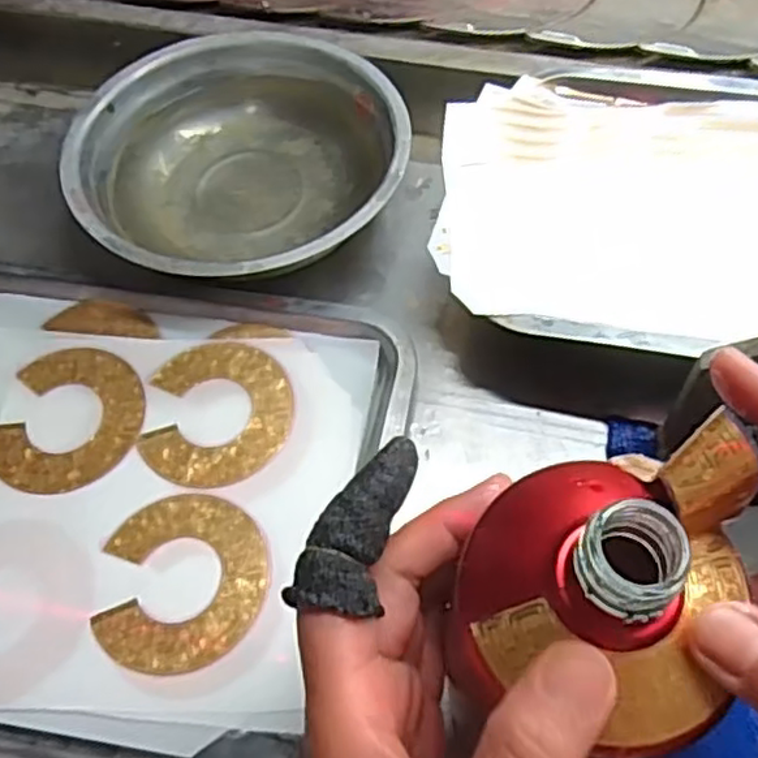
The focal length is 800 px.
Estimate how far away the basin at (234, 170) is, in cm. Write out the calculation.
Endpoints: (59, 155), (409, 155)
Real size ≈ 21.5 cm
Apparent size = 409 − 59 = 350 px
Depth = focal length × real size ÷ apparent size = 800 × 21.5 ÷ 350 = 49.1 cm
